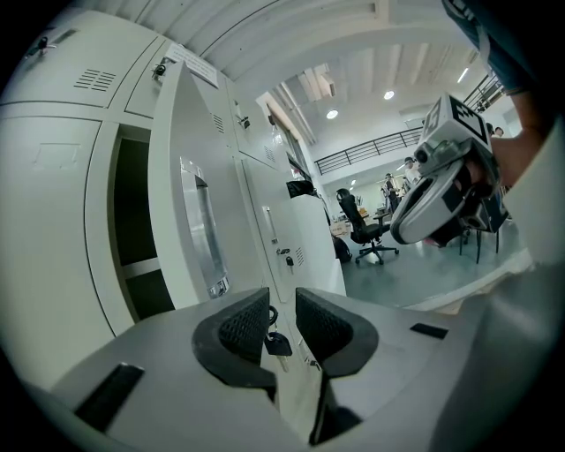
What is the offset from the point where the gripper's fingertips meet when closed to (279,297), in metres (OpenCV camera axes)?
(-0.017, 0.165, 0.246)

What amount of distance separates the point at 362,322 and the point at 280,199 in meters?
0.504

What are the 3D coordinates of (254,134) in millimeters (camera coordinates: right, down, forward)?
(-117, -371, 494)

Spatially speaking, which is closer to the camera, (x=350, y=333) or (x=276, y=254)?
(x=350, y=333)

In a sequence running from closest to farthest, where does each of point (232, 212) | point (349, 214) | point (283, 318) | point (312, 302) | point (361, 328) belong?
point (361, 328), point (312, 302), point (232, 212), point (283, 318), point (349, 214)

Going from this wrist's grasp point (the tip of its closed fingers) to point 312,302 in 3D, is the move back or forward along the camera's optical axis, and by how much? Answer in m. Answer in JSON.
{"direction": "back", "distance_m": 0.029}

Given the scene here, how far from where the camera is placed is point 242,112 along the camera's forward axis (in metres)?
0.446

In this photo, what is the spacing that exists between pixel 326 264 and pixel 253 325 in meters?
0.820

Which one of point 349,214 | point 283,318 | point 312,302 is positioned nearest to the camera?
point 312,302

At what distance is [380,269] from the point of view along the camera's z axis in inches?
63.68

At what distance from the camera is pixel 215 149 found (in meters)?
0.285

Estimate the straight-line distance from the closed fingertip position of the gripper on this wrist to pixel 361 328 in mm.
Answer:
70

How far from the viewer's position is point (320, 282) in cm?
67.3

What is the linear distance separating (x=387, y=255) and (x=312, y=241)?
80.82 inches

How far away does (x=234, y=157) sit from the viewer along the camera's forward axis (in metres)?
0.344

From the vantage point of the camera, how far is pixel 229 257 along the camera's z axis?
0.824 ft

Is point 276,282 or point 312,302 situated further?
point 276,282

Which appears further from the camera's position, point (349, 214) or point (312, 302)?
point (349, 214)

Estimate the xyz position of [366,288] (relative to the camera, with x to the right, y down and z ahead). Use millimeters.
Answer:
(1026, 799, 1370)

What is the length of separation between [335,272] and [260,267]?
29.87 inches

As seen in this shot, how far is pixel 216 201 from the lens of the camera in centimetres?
25.6

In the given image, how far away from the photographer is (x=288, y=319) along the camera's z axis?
36.1 centimetres

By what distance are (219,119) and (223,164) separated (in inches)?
6.71

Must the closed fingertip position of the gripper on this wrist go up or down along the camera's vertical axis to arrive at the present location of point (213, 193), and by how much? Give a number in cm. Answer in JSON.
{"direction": "up", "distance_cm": 11.3}

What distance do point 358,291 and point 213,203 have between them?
1.771 meters

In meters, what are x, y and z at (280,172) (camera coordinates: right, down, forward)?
(-0.011, -0.247, 0.629)

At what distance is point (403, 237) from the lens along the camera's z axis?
0.105 meters
